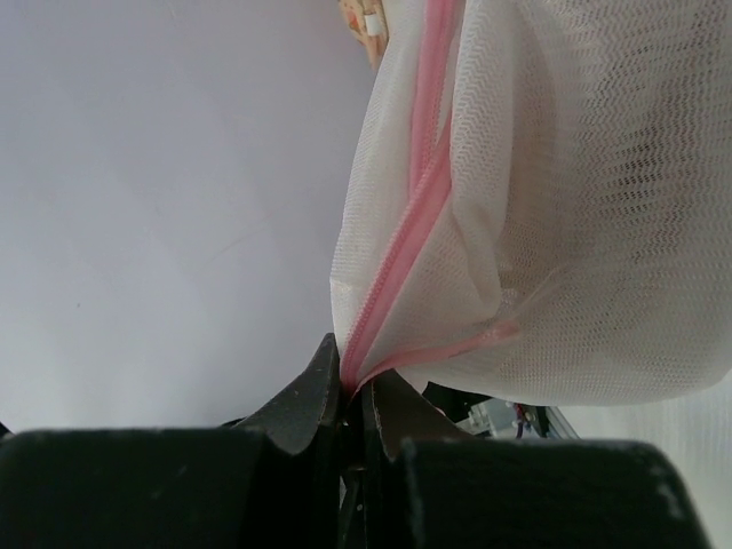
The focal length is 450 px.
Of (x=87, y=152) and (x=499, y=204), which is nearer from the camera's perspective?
(x=499, y=204)

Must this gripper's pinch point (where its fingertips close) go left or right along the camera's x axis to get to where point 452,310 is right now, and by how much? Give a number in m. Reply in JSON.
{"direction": "right", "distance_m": 0.027}

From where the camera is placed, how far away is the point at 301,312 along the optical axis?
33.64 inches

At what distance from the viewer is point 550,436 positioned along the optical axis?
0.492 m

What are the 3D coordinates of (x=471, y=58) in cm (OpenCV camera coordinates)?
(2.7, -5.5, 11.2)

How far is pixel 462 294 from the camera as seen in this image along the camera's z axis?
12.3 centimetres

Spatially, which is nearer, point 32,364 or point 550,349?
point 550,349

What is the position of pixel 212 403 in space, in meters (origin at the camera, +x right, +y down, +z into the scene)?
(-0.317, 0.257, 0.920)

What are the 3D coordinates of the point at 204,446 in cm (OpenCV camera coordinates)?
(-1.2, 1.3, 3.3)

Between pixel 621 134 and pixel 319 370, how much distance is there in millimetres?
102

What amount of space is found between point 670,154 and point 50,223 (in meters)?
0.845

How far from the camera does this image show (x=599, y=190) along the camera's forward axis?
0.129m

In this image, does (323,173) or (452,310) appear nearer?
(452,310)

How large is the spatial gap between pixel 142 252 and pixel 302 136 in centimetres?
33.7

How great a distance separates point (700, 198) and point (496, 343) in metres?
0.068

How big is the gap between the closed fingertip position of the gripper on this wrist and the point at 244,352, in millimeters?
775

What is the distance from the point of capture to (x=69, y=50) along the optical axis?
2.033ft

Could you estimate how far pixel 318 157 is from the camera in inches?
28.79

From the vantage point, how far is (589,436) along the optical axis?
1.210 ft

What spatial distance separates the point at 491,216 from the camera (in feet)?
0.390

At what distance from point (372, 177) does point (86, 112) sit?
0.705 metres

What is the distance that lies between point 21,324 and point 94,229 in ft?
0.785

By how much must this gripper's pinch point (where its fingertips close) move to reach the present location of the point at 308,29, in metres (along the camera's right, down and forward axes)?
(-0.080, -0.383, 0.498)

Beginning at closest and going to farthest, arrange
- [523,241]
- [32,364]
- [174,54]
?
1. [523,241]
2. [174,54]
3. [32,364]

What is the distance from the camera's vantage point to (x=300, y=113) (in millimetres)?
698

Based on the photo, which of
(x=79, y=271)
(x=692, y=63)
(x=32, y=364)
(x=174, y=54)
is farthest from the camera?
(x=32, y=364)

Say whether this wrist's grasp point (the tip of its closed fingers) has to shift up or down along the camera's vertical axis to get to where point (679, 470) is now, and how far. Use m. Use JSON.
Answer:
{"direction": "down", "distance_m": 0.080}
